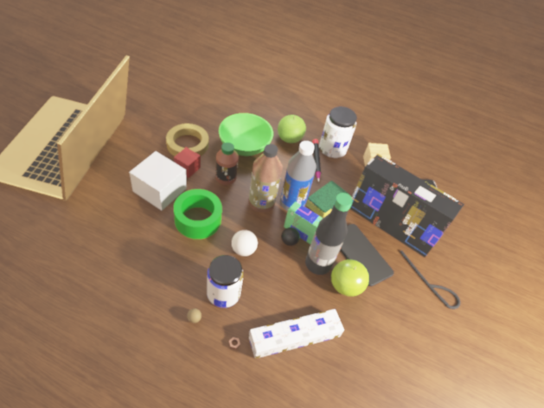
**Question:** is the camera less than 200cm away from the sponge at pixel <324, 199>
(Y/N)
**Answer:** Y

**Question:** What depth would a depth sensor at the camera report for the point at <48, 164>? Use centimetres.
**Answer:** 107.4cm

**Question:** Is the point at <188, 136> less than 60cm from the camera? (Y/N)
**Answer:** N

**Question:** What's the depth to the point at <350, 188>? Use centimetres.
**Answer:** 116.8cm

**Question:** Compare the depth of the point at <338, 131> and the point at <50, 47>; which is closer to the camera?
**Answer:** the point at <338, 131>

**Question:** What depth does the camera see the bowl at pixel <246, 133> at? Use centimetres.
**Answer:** 123.7cm

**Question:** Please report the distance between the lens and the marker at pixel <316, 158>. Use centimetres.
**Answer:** 119.7cm

